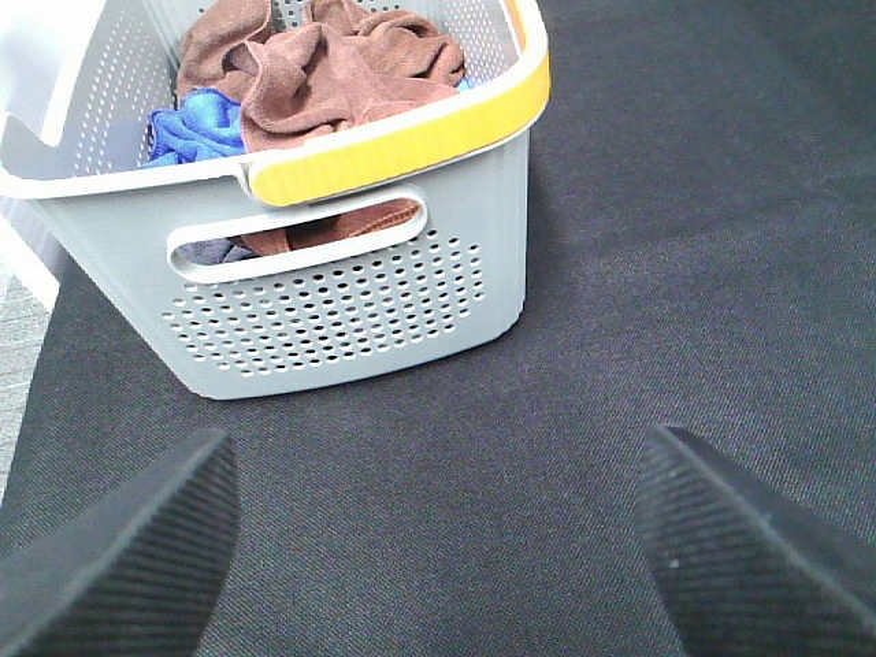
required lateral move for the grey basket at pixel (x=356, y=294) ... Left.
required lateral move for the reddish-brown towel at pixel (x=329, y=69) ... Left.
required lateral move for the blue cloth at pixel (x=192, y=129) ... Left.
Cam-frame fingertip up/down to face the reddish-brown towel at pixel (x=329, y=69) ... Up.
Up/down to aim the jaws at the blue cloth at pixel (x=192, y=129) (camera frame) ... Up.
